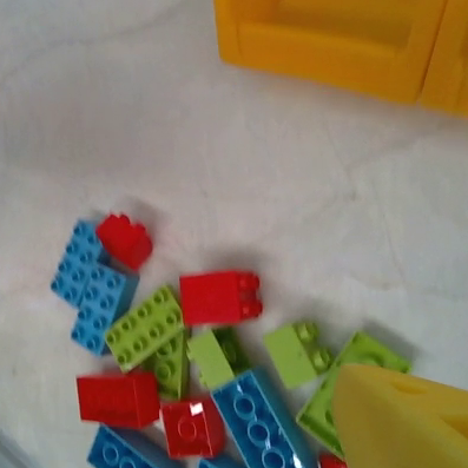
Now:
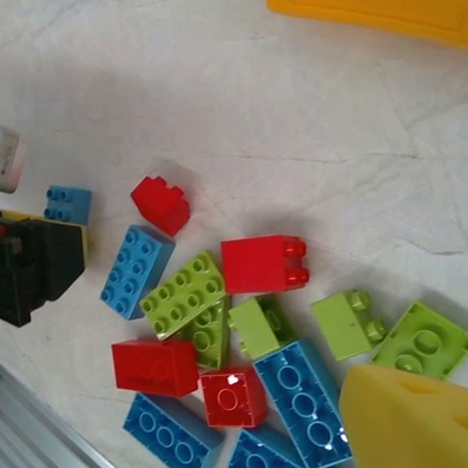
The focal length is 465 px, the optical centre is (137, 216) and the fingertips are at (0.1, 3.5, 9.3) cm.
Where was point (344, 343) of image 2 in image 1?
[294, 372]
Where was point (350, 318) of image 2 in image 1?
[298, 349]
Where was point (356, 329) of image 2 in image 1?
[304, 359]
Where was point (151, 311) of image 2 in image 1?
[114, 344]
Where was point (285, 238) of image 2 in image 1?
[239, 273]
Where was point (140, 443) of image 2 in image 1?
out of view
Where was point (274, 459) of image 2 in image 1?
out of view
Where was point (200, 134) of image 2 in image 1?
[162, 174]
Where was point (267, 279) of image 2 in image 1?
[222, 312]
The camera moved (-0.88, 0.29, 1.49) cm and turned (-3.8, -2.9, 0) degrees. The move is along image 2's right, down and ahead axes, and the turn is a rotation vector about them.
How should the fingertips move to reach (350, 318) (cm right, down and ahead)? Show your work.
Same point in image 1: (298, 349)
Lens distortion: small
Corrected for the turn = (298, 349) rotated by (3.8, 2.9, 0) degrees = (322, 318)
Disparity in x = 322 − 350 = -28 px
Pixels from centre = 322 − 137 = 185 px
Depth = (focal length × move right − pixels from centre × move ahead) / disparity = (465 × (-0.88) − 185 × 1.49) / (-28) = (-409.2 − 275.65) / (-28) = -684.85 / (-28) = 24.5 cm
Right of the camera = (x − centre x) × depth / focal length = (350 − 137) × 24.5 / 465 = 11.2 cm
Down from the camera = (y − centre y) × depth / focal length = (318 − 216) × 24.5 / 465 = 5.4 cm
From the fingertips = (right, down, depth) − fingertips = (11.2, 5.4, 24.5) − (0.1, 3.5, 9.3) = (11.1, 1.9, 15.2) cm
Between the fingers? no
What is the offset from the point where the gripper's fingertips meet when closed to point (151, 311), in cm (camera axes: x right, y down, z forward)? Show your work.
Same point in image 1: (114, 344)
Lens distortion: small
Corrected for the turn = (114, 344) rotated by (3.8, 2.9, 0) degrees = (138, 311)
Disparity in x = 138 − 151 = -13 px
Pixels from centre = 138 − 137 = 1 px
Depth = (focal length × move right − pixels from centre × move ahead) / disparity = (465 × (-0.88) − 1 × 1.49) / (-13) = (-409.2 − 1.49) / (-13) = -410.69 / (-13) = 31.6 cm
Right of the camera = (x − centre x) × depth / focal length = (151 − 137) × 31.6 / 465 = 1.0 cm
Down from the camera = (y − centre y) × depth / focal length = (311 − 216) × 31.6 / 465 = 6.5 cm
From the fingertips = (right, down, depth) − fingertips = (1.0, 6.5, 31.6) − (0.1, 3.5, 9.3) = (0.9, 3.0, 22.3) cm
Between the fingers? no
